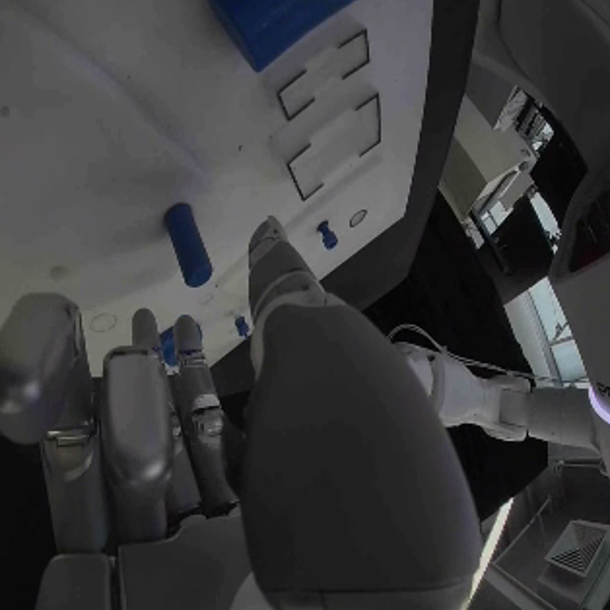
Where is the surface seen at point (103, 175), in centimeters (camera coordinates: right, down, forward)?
(-8.3, -5.0, 8.8)

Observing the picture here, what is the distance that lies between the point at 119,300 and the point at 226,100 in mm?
124

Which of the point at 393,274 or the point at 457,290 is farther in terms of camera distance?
the point at 457,290

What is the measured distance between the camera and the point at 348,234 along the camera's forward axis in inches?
12.01

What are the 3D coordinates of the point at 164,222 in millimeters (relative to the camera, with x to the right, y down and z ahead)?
(-76, -40, 131)

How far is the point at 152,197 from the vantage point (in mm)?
114

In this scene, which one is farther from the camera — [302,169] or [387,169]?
[387,169]

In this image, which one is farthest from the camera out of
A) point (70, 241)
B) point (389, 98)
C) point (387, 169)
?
point (387, 169)

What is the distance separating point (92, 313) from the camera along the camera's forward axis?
0.15 meters

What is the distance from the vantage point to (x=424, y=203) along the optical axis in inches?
15.16

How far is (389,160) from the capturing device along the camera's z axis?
0.24 metres

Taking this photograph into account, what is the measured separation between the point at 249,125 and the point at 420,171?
238mm

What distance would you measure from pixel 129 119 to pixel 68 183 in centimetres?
3.4

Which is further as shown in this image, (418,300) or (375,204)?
(418,300)

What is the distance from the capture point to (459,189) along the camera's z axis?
137.6 cm

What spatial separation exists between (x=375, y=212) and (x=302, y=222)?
11.9cm

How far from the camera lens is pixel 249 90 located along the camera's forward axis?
118 millimetres

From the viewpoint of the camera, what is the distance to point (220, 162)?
0.14 metres

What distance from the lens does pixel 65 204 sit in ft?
0.27

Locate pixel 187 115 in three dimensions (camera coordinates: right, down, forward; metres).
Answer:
(-0.051, -0.075, 0.107)

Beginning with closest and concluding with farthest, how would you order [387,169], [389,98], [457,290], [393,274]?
[389,98] → [387,169] → [393,274] → [457,290]

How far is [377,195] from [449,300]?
1.36m
